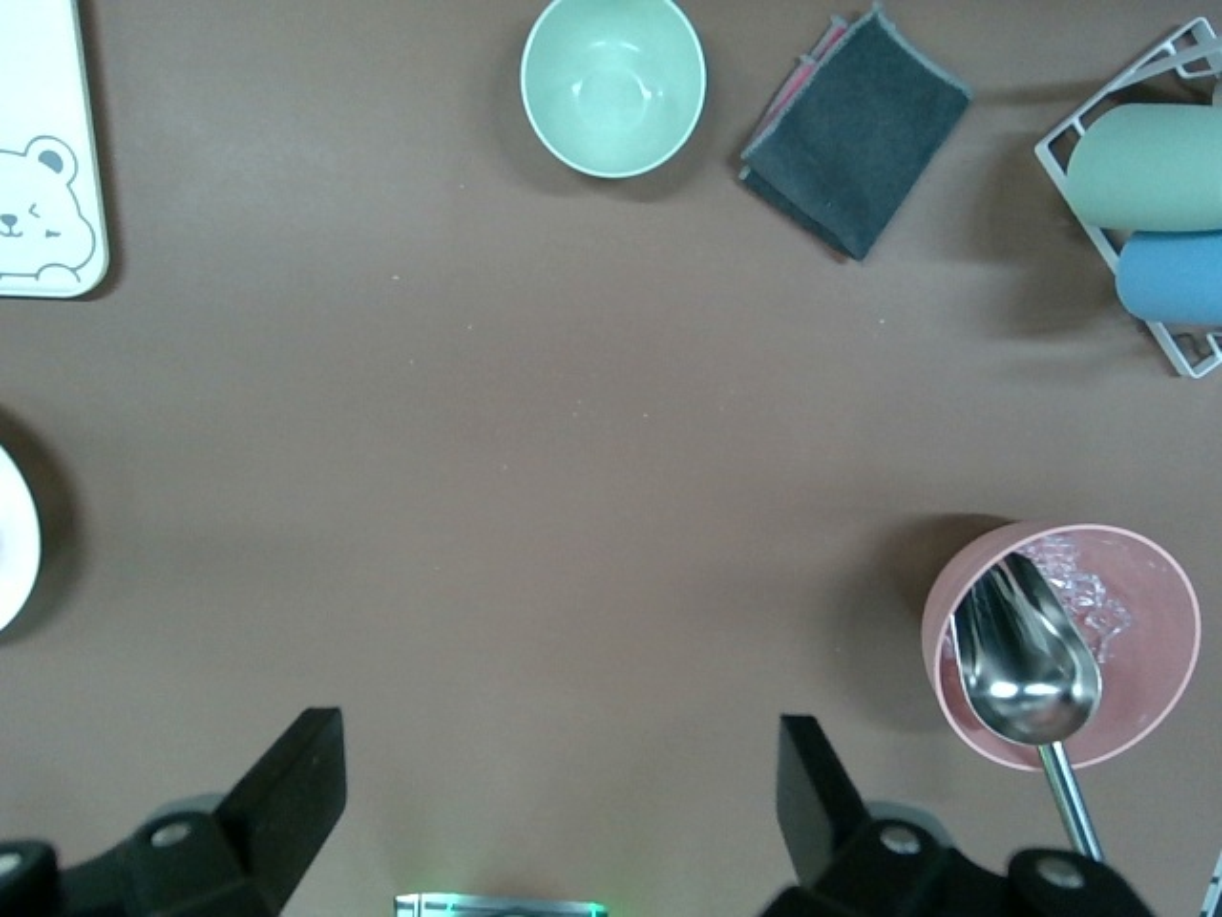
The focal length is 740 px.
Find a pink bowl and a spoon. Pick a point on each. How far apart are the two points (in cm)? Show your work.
Pink bowl: pixel (1146, 574), depth ≈ 56.4 cm
Spoon: pixel (1022, 669), depth ≈ 56.3 cm
Gap across the image ≈ 12.1 cm
Depth gap = 56.4 - 56.3 = 0.1 cm
Distance = √(gap across the image² + depth gap²) = √(12.1² + 0.1²) = 12.1 cm
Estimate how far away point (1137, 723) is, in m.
0.575
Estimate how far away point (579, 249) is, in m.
0.553
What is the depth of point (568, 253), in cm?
55.3
